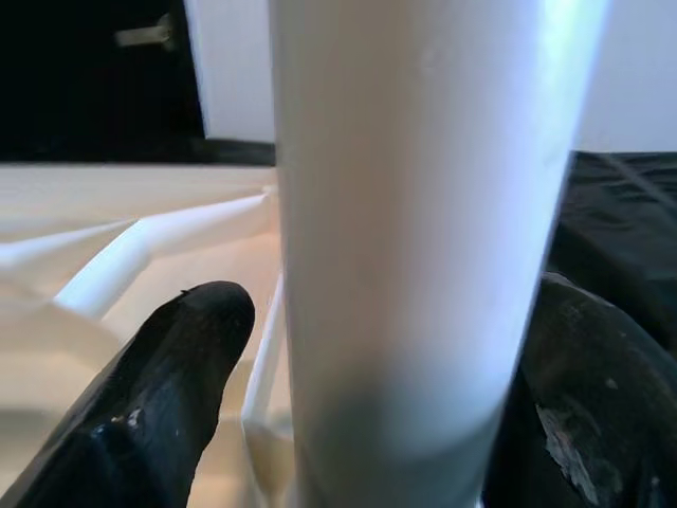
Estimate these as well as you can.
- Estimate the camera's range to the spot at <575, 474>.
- 7 cm
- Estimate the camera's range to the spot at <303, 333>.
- 6 cm
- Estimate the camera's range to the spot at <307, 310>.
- 6 cm
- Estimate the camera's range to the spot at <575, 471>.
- 7 cm
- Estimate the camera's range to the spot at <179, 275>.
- 26 cm
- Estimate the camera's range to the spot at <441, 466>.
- 7 cm
